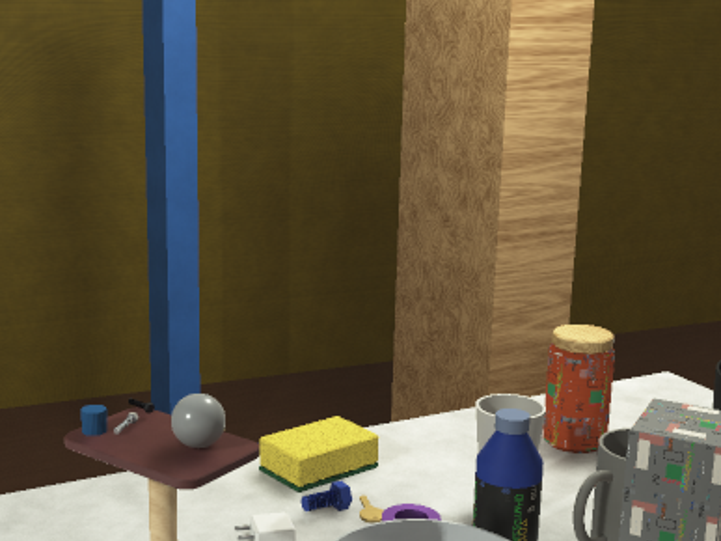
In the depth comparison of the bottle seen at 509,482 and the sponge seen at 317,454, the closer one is the bottle.
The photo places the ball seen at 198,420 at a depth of 2.8 feet.
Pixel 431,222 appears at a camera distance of 7.9 feet.
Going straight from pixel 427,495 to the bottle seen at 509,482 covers 0.6 feet.
